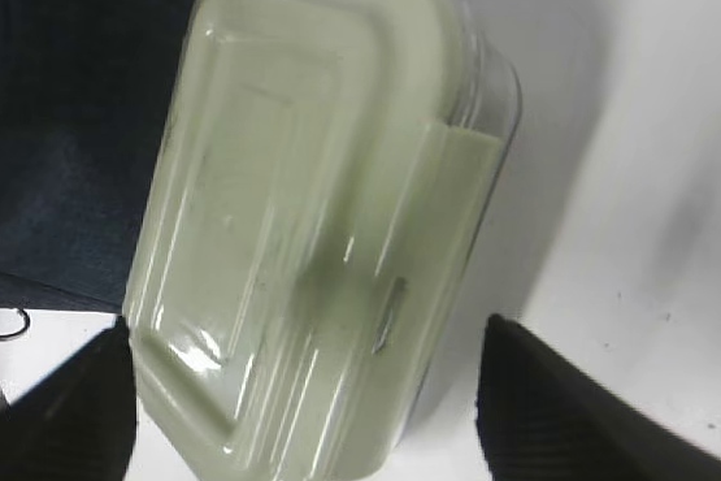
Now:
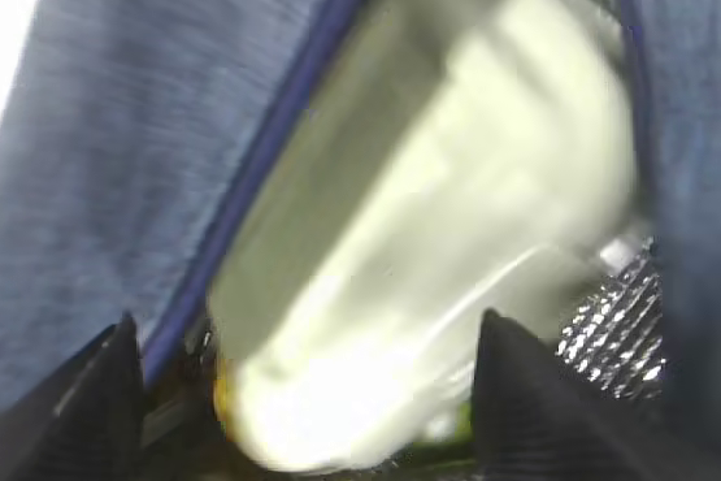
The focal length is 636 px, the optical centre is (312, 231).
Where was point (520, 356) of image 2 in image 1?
on the gripper
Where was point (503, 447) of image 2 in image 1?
on the gripper
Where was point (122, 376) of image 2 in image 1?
on the gripper
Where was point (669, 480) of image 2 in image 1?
on the gripper
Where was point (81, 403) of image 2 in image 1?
on the gripper
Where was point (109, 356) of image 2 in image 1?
on the gripper
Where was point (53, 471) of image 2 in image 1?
on the gripper
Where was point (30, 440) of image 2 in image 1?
on the gripper
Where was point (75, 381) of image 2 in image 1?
on the gripper
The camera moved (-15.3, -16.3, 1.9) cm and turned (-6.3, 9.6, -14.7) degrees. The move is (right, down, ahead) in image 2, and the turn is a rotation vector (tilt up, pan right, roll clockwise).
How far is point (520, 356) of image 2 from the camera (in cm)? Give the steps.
Same point in image 1: it moves with the camera, so can't triangulate
Estimated depth ≈ 10.1 cm
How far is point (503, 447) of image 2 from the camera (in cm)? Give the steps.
Same point in image 1: it moves with the camera, so can't triangulate
Estimated depth ≈ 10.6 cm
